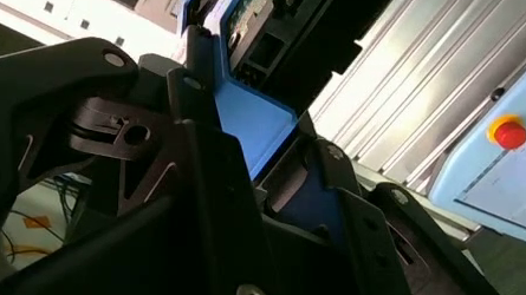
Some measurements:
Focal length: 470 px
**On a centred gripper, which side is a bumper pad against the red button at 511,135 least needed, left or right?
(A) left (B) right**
A

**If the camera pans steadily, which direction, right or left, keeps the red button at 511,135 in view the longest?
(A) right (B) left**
A

